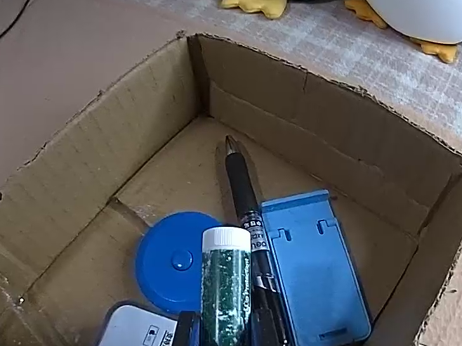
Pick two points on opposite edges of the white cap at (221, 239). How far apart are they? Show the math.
Real size ≈ 1.5 cm
Edge pixels: (202, 239), (250, 239)
Apparent size = 250 − 202 = 48 px
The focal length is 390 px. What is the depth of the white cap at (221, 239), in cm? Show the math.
Depth = focal length × real size ÷ apparent size = 390 × 1.5 ÷ 48 = 12.2 cm
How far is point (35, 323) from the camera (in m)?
0.190
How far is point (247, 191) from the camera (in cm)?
20.0
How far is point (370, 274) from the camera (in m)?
0.185
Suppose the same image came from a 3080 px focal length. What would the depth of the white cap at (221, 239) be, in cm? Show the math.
Depth = focal length × real size ÷ apparent size = 3080 × 1.5 ÷ 48 = 96.2 cm
